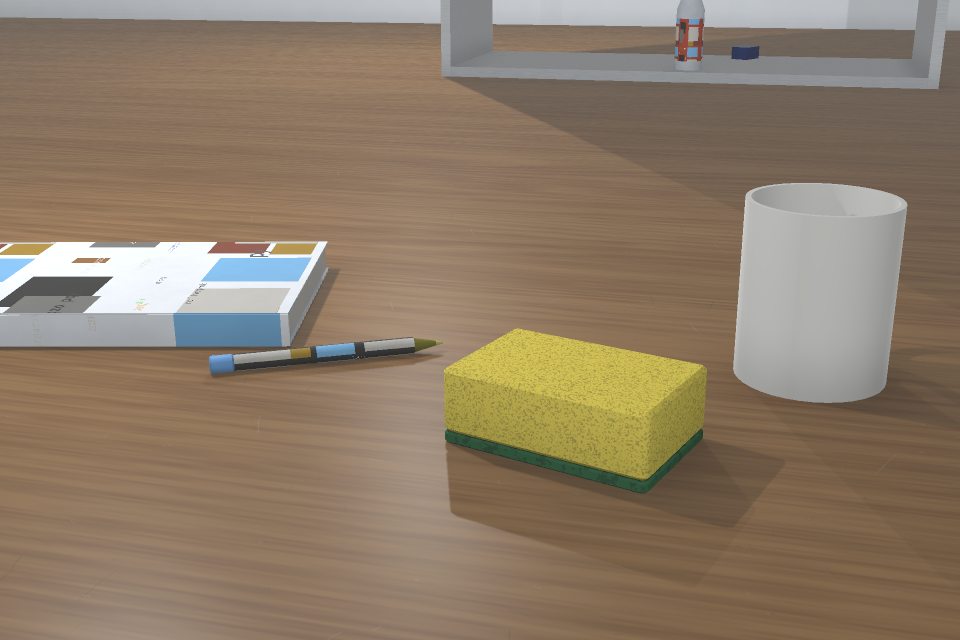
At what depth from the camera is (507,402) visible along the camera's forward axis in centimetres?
53.5

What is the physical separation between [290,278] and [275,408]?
0.174 meters

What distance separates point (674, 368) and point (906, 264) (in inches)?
15.51

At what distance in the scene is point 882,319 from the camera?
0.602 metres

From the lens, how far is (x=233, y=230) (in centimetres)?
97.3

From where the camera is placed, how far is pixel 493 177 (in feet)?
3.867

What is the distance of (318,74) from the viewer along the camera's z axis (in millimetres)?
2069

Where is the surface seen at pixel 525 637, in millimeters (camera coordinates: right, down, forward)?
(16, 115, 406)

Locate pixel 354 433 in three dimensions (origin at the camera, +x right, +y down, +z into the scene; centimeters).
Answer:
(-6.4, 5.8, 57.4)

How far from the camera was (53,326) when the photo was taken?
695 millimetres

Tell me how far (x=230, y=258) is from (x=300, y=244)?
0.058 metres

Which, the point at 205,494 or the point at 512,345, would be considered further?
the point at 512,345

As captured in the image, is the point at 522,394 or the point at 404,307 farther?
the point at 404,307

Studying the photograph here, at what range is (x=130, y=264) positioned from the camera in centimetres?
79.5

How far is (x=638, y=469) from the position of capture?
506mm

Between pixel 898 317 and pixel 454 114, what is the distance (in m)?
0.955

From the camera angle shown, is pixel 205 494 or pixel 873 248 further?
pixel 873 248
